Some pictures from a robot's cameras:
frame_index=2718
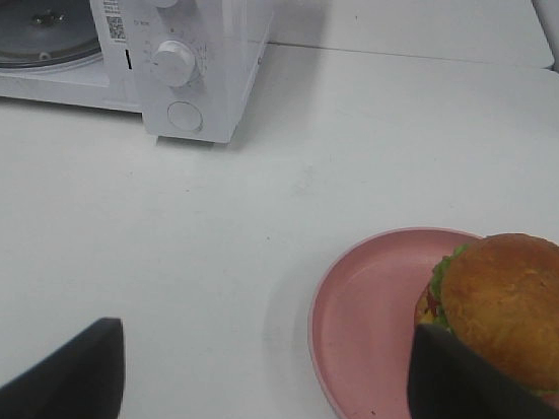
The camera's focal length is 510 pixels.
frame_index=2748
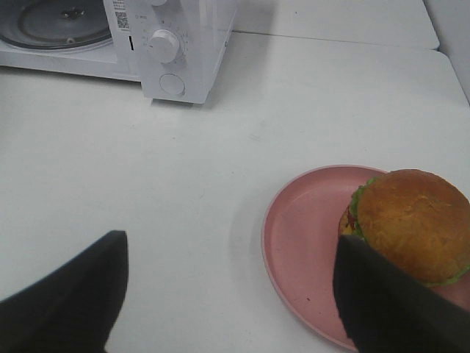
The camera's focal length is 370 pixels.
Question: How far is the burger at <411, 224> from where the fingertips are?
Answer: 24.4 centimetres

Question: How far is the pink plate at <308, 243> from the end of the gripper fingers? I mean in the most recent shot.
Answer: 29.0 centimetres

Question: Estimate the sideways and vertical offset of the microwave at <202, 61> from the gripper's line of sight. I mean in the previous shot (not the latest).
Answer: Left: 5.5 centimetres and up: 4.6 centimetres

